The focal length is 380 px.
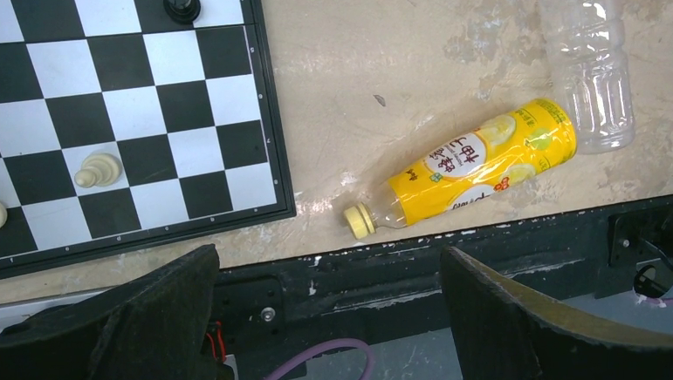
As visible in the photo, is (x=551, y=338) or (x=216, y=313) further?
(x=216, y=313)

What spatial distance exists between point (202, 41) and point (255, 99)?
55mm

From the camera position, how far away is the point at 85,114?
0.268m

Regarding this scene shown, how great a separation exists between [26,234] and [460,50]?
38.9 centimetres

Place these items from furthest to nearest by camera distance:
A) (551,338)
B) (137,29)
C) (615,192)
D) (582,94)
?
(615,192) > (582,94) > (137,29) > (551,338)

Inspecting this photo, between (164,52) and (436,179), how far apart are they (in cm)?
23.2

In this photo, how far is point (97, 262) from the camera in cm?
31.2

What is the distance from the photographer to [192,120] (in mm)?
288

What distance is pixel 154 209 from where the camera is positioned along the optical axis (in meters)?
0.295

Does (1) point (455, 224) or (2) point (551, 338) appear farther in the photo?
(1) point (455, 224)

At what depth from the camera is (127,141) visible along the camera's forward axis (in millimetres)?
279

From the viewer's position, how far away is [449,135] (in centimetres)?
37.1

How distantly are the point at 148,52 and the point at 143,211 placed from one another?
11.8cm

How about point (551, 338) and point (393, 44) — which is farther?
point (393, 44)

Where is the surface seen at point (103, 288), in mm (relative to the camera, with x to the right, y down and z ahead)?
(-195, 82, 318)

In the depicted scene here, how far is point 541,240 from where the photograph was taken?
1.411 ft

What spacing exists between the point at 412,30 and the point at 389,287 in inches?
9.89

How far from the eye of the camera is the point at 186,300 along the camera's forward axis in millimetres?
115

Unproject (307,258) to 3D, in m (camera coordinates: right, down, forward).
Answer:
(-0.027, 0.065, 0.359)

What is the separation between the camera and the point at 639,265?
18.81 inches

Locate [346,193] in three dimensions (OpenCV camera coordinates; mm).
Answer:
(10, 4, 356)

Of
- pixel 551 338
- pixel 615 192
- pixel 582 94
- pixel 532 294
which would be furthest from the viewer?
pixel 615 192

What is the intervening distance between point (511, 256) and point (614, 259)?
0.153 meters
